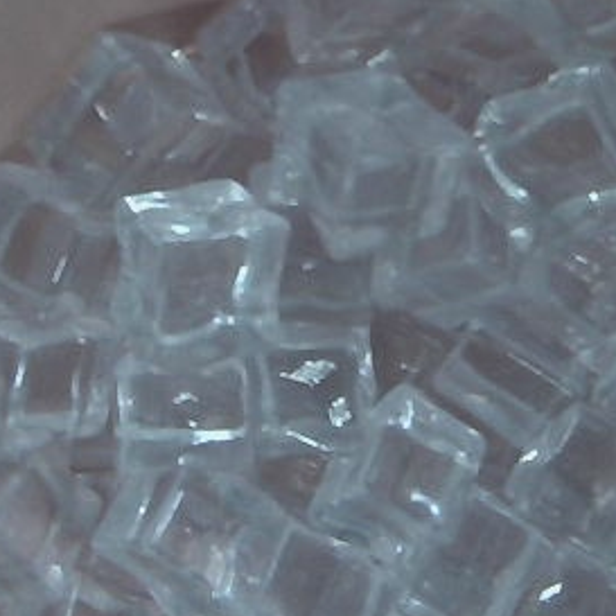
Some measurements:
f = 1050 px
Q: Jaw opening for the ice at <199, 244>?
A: 27 millimeters.
